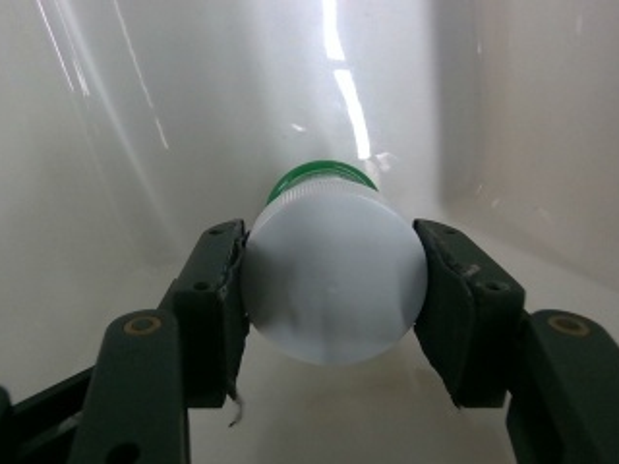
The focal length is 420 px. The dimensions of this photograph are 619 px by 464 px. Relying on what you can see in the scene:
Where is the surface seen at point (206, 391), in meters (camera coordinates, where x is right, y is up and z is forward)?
(-0.019, -0.029, 0.076)

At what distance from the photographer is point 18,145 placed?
0.430ft

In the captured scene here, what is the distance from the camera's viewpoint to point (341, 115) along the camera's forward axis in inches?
6.30

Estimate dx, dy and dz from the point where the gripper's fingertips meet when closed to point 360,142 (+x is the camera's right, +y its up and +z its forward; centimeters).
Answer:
(1.5, 4.1, 5.2)

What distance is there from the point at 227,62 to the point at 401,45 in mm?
63

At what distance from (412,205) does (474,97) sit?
48mm

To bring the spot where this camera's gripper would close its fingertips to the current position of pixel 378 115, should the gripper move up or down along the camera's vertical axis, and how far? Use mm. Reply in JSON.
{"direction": "up", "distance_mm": 51}

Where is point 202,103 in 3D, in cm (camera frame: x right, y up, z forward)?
(-3.9, 4.7, 15.2)

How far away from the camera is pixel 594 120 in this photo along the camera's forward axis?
0.426 feet

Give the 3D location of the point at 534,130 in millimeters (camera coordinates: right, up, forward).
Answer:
(80, 36, 151)

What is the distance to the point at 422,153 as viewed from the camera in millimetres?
170

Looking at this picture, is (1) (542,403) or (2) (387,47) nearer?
(1) (542,403)

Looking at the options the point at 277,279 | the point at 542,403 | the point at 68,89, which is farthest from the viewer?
the point at 68,89

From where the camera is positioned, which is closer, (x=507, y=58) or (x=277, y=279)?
(x=277, y=279)

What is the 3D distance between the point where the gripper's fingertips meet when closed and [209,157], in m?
0.072

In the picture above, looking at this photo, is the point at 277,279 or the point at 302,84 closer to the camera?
the point at 277,279

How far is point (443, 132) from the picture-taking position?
16.8cm

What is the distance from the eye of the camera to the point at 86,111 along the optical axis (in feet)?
0.481

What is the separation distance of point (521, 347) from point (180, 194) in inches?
5.11

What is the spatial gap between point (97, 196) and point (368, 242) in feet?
0.384

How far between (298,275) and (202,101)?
92mm

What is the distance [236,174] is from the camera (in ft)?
0.534

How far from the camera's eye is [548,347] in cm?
6.4

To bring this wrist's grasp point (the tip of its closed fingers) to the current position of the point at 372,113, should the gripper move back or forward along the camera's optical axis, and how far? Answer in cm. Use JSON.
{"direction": "forward", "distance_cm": 4.9}

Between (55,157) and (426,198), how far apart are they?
0.143 meters

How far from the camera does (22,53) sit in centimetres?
13.5

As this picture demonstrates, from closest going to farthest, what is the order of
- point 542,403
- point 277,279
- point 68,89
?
point 542,403 < point 277,279 < point 68,89
